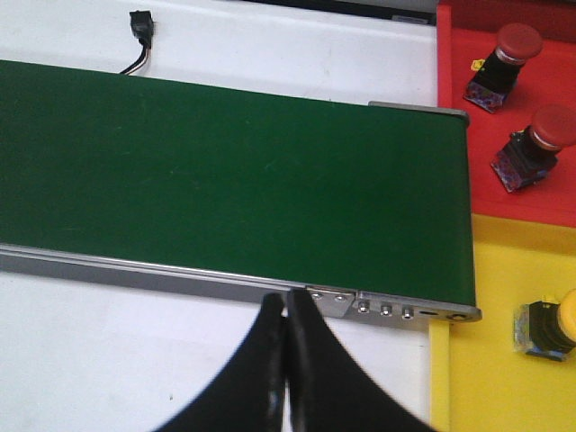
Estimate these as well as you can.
Compute the position of the red button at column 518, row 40 relative to the camera in mm. Axis convention: x right, y up, z backward.
Answer:
(194, 137, -371)
